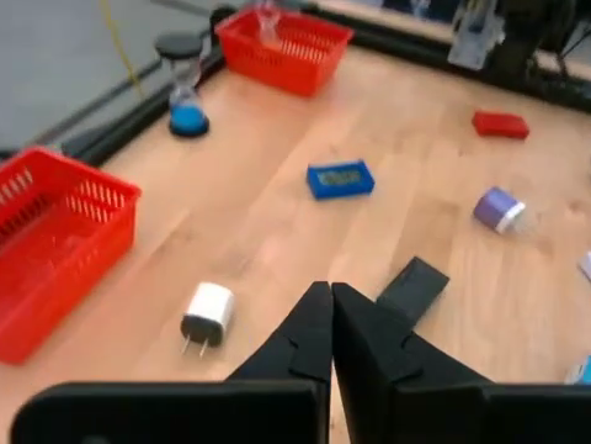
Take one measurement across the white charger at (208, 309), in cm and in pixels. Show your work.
True size: about 4.4 cm
Opposite edges: (197, 344), (217, 285)
Size in pixels = sqrt((217 - 197)^2 + (344 - 285)^2) = 62 px
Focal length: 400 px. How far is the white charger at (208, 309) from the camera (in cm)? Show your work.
Distance from the camera = focal length * true size / size in pixels = 400 * 4.4 / 62 = 28.4 cm
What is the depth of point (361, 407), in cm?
7.5
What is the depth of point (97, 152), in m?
0.393
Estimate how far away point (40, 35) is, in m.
2.179
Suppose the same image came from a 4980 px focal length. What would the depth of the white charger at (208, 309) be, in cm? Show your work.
Distance from the camera = focal length * true size / size in pixels = 4980 * 4.4 / 62 = 353.4 cm
